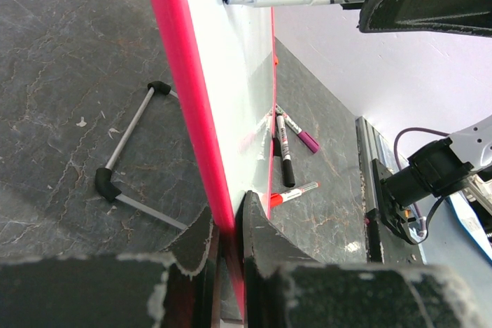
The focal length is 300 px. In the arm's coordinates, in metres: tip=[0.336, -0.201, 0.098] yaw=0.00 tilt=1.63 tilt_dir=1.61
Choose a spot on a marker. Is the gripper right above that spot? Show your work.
Marker: at (311, 142)
Where the gripper would land: (232, 198)
Offset right in the picture ≈ 0.218 m
Offset up in the picture ≈ 0.264 m
Picture right, in the arm's axes = (cos(yaw), sin(yaw)) = (cos(0.00), sin(0.00)) = (1.000, 0.000)
Picture up, in the arm's axes = (-sin(yaw), cos(yaw)) = (0.000, 1.000)
Move = offset right × picture right + offset up × picture up = 0.218 × (1.000, 0.000) + 0.264 × (0.000, 1.000) = (0.218, 0.264) m
Goal = tip + move = (0.336, -0.201) + (0.218, 0.264) = (0.554, 0.063) m
Length of the move = √(0.218² + 0.264²) = 0.342 m
Lined up (within 0.02 m)? 0.342 ≥ 0.02, so no
